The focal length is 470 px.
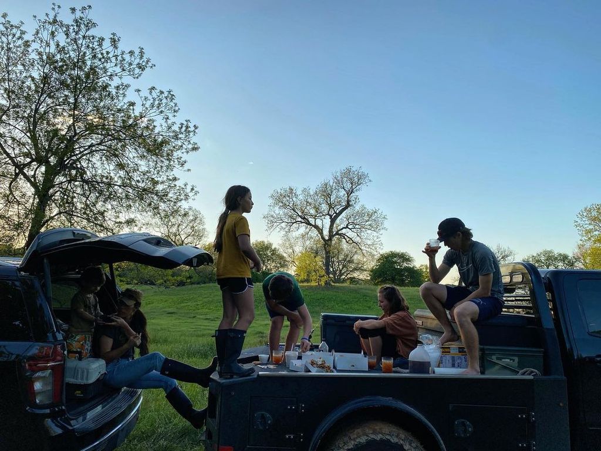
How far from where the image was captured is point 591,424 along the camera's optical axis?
3.33m

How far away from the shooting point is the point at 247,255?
421 cm

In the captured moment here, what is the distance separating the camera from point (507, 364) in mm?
3533

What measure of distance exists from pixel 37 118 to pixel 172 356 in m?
7.93

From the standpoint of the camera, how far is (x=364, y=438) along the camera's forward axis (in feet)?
9.88

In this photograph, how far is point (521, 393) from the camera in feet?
10.6

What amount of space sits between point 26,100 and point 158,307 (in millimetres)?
20910

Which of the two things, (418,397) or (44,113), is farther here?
(44,113)

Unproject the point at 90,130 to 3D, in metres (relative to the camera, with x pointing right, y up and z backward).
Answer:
(-6.04, 2.75, -13.62)

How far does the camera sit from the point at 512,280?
4121 millimetres

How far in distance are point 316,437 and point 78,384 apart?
6.49ft

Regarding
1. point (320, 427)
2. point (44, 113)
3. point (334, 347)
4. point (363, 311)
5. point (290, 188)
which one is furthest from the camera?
point (290, 188)

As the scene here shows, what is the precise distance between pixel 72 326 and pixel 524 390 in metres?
3.86

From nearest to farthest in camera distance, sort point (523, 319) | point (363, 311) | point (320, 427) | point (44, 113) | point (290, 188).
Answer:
1. point (320, 427)
2. point (523, 319)
3. point (44, 113)
4. point (363, 311)
5. point (290, 188)

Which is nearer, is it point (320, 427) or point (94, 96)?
point (320, 427)

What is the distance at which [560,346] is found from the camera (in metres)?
3.54

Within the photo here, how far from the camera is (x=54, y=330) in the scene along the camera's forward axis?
3141mm

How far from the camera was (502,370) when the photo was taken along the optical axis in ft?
11.7

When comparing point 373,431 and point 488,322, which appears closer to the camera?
point 373,431

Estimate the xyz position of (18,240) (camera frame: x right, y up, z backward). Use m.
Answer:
(-7.70, -0.41, -12.91)

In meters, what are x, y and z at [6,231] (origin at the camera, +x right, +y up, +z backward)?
(-7.90, -0.15, -12.70)

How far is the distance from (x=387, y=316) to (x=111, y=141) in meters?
12.1

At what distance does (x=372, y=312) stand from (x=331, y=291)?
952 cm
